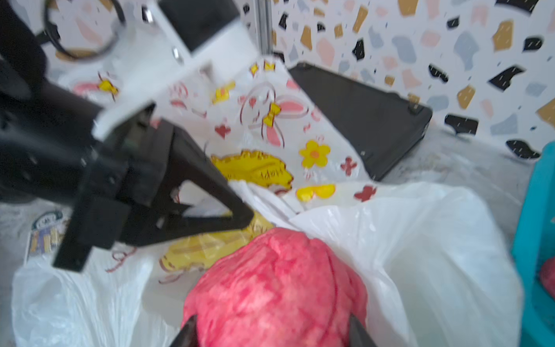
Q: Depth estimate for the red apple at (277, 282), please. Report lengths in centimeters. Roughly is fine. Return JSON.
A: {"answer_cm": 9}
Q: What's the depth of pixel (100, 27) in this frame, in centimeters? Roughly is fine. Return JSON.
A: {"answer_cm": 49}
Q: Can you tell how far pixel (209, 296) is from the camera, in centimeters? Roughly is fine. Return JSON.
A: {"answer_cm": 9}
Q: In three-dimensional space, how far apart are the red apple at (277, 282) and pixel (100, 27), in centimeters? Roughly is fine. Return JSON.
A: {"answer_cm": 60}
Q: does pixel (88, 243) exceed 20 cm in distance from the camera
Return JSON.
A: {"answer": false}
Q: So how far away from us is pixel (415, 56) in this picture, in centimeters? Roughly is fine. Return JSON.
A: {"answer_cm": 51}
